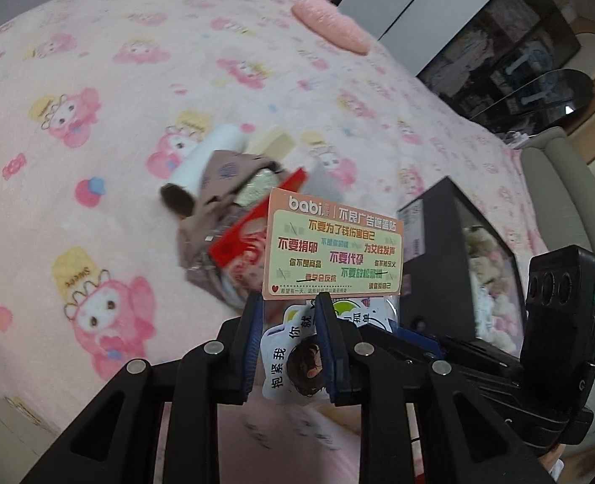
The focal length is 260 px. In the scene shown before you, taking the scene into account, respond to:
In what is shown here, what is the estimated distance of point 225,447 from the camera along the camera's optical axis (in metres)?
0.15

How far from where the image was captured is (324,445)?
7.43 inches

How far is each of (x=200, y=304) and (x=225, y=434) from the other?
0.367 feet

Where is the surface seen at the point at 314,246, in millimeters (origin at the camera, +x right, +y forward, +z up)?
(9, 132, -2)

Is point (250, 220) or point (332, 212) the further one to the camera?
point (250, 220)

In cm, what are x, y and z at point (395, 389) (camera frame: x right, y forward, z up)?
(2.7, 5.8, -4.0)

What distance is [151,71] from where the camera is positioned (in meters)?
0.25

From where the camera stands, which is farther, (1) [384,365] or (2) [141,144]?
(2) [141,144]

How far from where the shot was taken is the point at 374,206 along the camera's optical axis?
0.35 meters

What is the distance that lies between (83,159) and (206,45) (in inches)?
11.91

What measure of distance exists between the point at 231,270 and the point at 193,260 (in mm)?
35

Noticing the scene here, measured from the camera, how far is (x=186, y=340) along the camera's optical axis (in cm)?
17.8

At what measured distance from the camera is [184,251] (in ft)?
0.64

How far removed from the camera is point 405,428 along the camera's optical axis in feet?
0.14

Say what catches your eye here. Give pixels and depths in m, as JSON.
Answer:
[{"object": "white roll", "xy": [195, 167], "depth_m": 0.197}, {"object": "sticker pack", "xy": [334, 245], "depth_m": 0.139}, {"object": "red packet", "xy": [243, 241], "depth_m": 0.201}, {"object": "pink blanket", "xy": [79, 127], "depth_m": 0.177}, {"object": "pink pillow", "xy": [332, 30], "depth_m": 0.592}, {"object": "black box", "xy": [437, 228], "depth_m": 0.301}]

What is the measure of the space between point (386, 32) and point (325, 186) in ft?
6.06

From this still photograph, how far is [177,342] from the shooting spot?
0.17 metres

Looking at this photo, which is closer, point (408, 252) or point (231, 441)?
point (231, 441)
